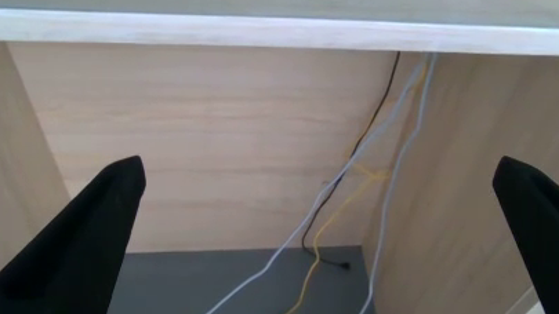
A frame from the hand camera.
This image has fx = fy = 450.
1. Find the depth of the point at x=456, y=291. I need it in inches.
31.1
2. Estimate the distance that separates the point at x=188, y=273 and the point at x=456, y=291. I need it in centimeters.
73.4
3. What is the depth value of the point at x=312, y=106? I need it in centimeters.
98.1
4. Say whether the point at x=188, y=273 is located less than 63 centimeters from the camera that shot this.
no
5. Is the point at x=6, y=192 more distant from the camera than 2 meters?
no
